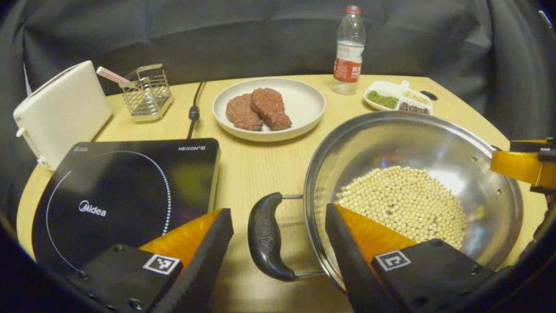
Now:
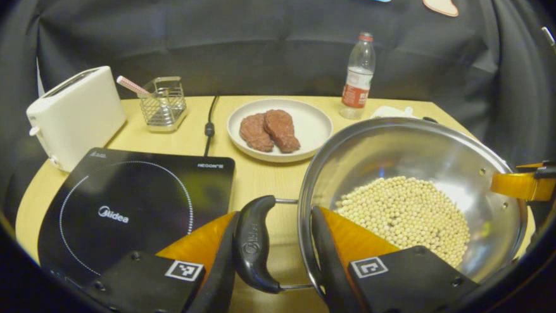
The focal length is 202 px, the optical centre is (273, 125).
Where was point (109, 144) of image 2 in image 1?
[95, 139]
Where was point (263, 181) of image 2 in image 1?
[252, 163]
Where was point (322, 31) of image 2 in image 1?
[307, 9]
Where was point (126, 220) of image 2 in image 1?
[104, 213]
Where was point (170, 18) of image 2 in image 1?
[150, 7]
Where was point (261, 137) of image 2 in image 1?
[249, 117]
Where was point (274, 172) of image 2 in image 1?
[264, 153]
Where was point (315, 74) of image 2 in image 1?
[303, 53]
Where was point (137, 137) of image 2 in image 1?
[123, 129]
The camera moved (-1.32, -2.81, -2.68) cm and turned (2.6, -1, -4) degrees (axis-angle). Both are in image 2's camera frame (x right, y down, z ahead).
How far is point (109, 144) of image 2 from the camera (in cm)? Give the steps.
Match in image 1: (95, 139)
Lens distortion: too large to triangulate
Estimated depth ≈ 36.2 cm
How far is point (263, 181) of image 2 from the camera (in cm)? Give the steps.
Match in image 1: (252, 163)
Lens distortion: too large to triangulate
Estimated depth ≈ 30.8 cm
